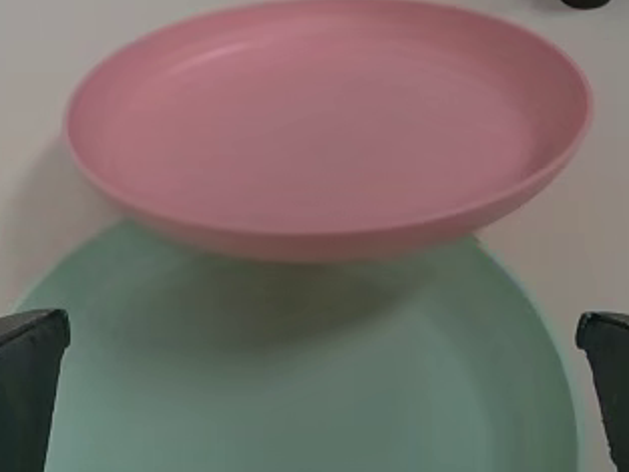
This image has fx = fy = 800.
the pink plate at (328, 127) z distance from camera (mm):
297
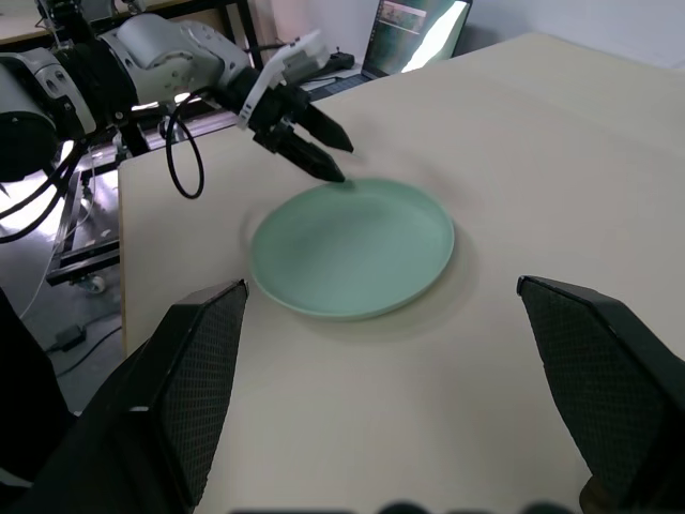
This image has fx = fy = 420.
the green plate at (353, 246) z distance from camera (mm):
400
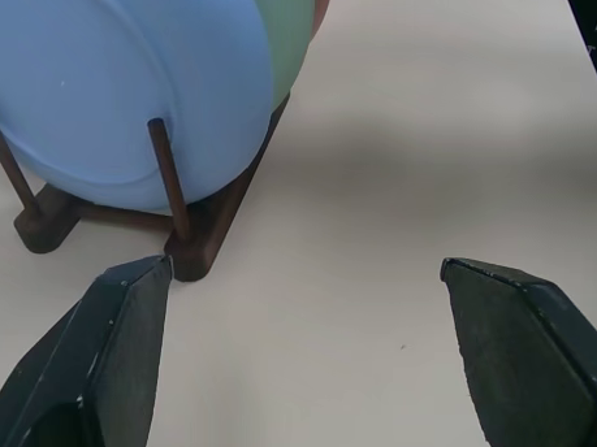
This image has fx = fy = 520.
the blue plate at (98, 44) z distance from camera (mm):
196
